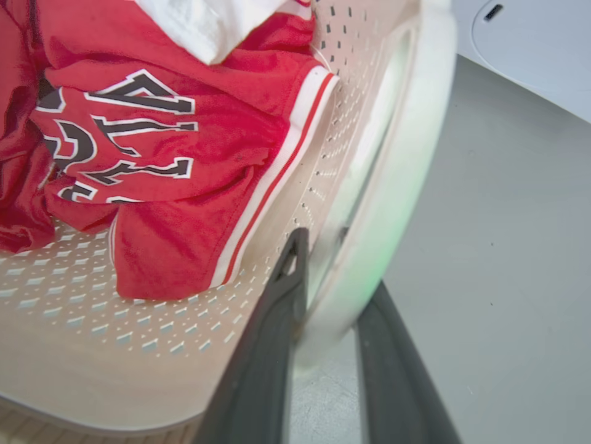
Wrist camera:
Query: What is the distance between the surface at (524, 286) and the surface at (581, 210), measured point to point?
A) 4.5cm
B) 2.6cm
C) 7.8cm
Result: C
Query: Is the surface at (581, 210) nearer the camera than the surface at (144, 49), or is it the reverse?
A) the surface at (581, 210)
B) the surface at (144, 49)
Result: B
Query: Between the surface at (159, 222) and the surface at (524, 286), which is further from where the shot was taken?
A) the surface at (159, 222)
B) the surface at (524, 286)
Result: B
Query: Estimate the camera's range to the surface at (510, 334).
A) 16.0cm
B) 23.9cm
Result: B
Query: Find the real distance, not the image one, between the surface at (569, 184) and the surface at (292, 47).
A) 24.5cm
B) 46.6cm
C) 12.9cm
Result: A
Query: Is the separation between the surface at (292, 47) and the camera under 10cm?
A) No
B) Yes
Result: A
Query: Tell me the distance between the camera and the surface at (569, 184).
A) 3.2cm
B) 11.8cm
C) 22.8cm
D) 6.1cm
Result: C
